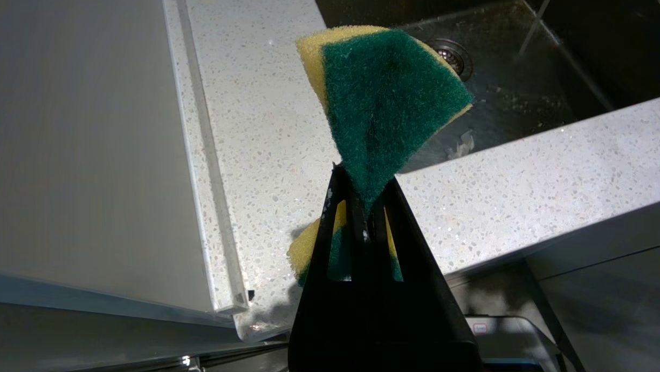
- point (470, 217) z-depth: 296mm
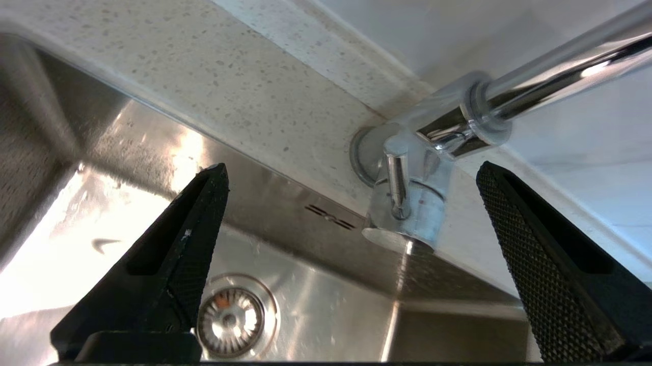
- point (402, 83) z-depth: 299mm
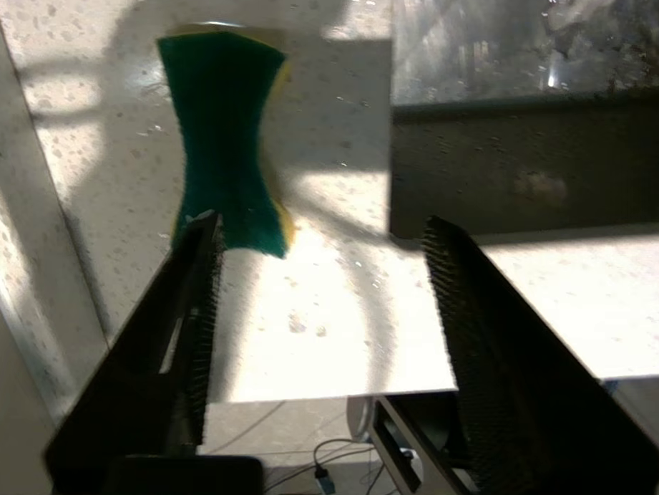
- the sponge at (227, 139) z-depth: 186mm
